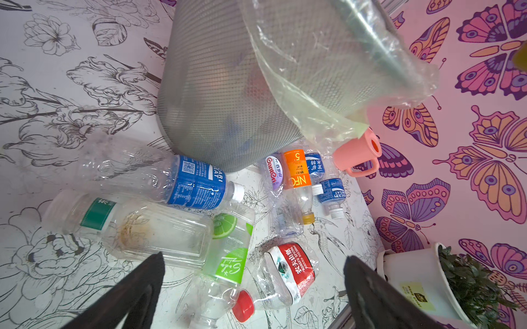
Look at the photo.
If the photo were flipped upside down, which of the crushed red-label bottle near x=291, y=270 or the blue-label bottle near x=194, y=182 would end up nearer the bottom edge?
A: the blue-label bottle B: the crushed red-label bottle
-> A: the blue-label bottle
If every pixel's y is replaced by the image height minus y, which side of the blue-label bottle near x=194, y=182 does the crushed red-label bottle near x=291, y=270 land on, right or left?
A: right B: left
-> A: right
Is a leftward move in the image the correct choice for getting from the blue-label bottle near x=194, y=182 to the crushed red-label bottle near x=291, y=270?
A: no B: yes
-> A: no
